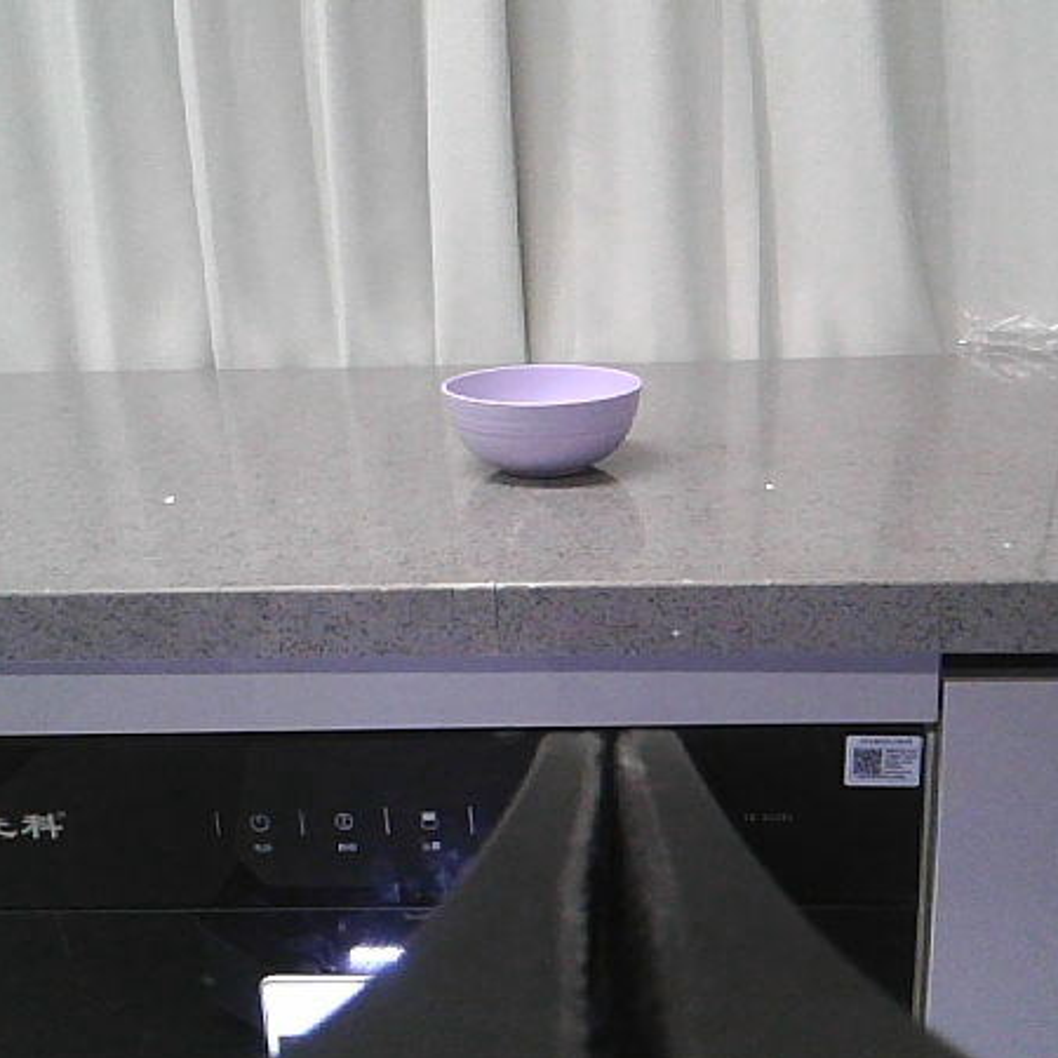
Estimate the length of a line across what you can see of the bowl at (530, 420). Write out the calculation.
Real size ≈ 11.5 cm
Edge pixels: (452, 420), (631, 420)
Size in pixels = 631 - 452 = 179 px
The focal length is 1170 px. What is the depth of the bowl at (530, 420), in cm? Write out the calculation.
Distance = focal length · real size / size in pixels = 1170 · 11.5 / 179 = 75.2 cm
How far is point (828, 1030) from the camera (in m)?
0.068
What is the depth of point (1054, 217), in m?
1.132
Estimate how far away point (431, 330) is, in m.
1.198
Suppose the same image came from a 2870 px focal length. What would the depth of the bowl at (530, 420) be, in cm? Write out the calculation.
Distance = focal length · real size / size in pixels = 2870 · 11.5 / 179 = 184.4 cm
